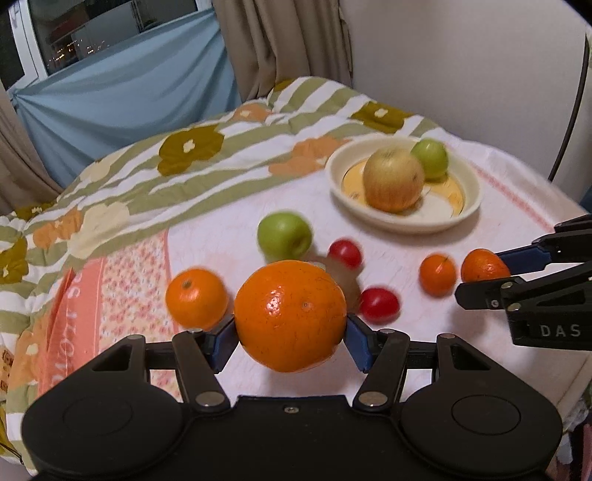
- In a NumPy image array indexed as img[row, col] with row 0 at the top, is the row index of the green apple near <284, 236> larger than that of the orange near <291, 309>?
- no
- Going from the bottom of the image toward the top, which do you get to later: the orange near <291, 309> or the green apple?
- the green apple
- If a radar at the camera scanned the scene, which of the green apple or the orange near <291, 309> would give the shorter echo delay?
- the orange
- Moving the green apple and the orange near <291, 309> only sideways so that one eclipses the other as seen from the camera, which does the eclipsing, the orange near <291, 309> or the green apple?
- the orange
